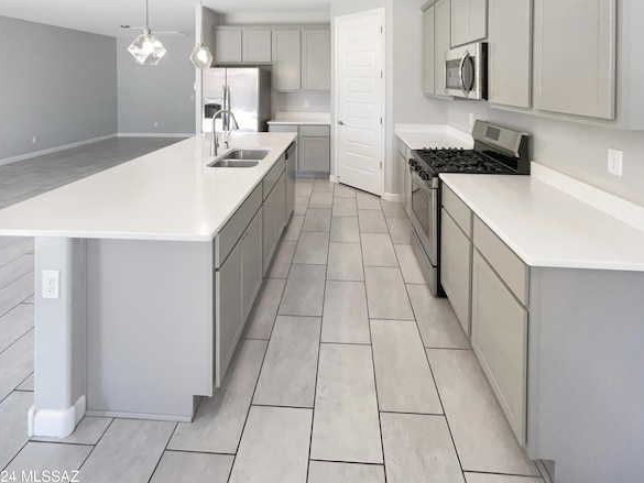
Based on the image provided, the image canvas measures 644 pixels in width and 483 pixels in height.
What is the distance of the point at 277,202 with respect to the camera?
4.22 metres

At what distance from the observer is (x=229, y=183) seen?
2880 millimetres

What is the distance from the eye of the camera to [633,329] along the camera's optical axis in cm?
163

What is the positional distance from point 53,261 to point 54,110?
989cm

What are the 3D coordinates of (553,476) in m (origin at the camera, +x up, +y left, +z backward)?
(-0.80, -0.78, -1.77)

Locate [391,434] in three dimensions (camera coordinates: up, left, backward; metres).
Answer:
(-0.75, -0.27, -2.05)

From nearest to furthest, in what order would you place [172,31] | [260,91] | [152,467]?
[152,467]
[260,91]
[172,31]

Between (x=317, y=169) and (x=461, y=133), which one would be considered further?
(x=317, y=169)

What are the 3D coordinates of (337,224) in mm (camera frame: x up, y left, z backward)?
(172, -160, -5400)

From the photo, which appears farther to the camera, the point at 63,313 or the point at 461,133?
the point at 461,133

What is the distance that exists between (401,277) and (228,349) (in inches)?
72.1

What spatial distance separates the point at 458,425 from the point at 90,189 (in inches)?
82.4

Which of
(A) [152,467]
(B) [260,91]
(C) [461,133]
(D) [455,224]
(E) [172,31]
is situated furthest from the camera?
(E) [172,31]

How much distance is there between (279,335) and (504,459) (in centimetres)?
140

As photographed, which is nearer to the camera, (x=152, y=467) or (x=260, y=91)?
(x=152, y=467)

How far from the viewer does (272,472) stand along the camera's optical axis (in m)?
1.82

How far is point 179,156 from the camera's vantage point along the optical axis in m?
3.98

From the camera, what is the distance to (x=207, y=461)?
1880 mm

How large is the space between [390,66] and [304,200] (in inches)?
76.9

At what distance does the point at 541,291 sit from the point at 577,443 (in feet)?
1.71

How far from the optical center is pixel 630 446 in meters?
1.69

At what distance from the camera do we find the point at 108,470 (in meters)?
1.83

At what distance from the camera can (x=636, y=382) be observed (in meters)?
1.65
